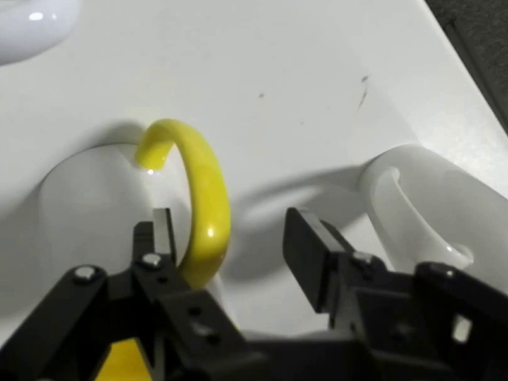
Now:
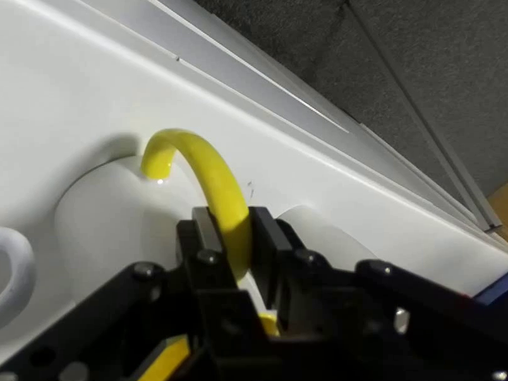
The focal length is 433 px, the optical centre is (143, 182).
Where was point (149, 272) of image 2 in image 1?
on the gripper
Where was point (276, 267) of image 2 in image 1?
on the gripper
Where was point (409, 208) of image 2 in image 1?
out of view
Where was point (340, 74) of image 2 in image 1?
hidden
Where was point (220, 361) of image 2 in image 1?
on the gripper
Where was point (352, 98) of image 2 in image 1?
hidden
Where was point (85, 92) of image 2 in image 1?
out of view
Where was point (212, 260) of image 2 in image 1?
on the gripper
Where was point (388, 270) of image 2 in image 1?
on the gripper
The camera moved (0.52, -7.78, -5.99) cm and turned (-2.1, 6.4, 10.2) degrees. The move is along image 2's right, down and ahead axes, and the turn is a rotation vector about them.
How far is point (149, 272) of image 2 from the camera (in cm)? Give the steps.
In image 1: it moves with the camera, so can't triangulate
Estimated depth ≈ 11.8 cm
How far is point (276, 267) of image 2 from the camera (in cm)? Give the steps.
In image 1: it moves with the camera, so can't triangulate
Estimated depth ≈ 13.2 cm
